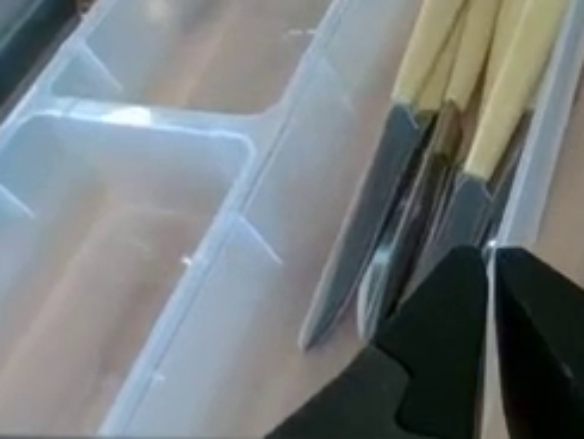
The point at [34, 289] from the point at [420, 99], distance? Answer in inches. Number only.
7.3

Estimate the distance from the camera to the point at [117, 70]. Answer in inches. Number only.
15.2

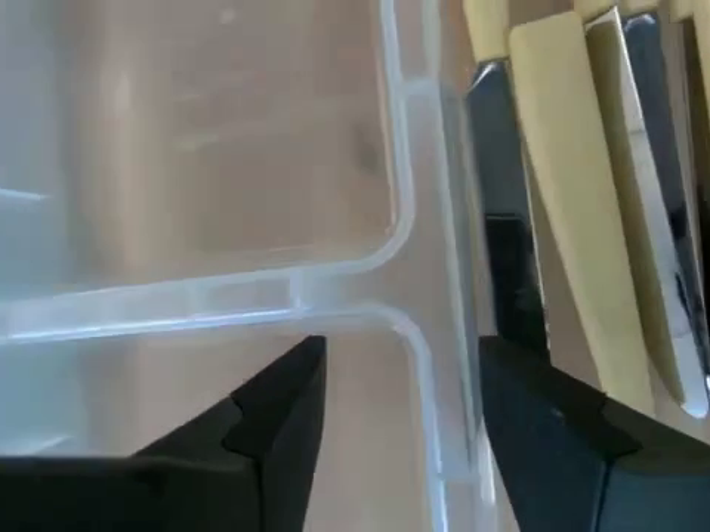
The point at [343, 429] from the point at [198, 42], distance? Answer in inches. Number only.
6.0

Estimate the distance from the camera to the point at [340, 151]. Answer in inches. Number only.
6.7

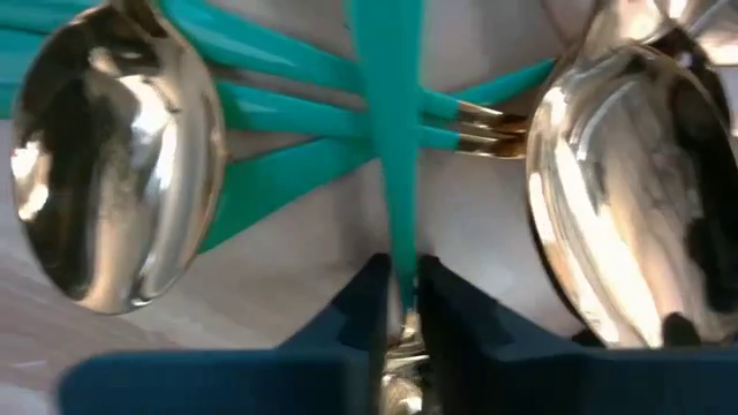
The point at [461, 157] from the point at [111, 287], distance? Answer in inches. Number only.
3.0

Estimate the distance from the camera to the point at [296, 228]. Answer in inches. Number only.
3.7

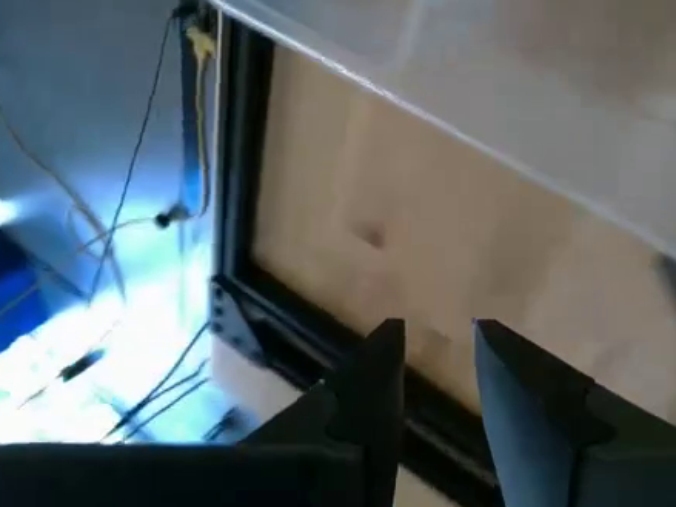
The point at [410, 93] from the point at [416, 116], distance? Answer in inches. Number only.
0.4

Estimate the distance from the camera to the point at [410, 93]. Answer in inches. Number only.
9.3

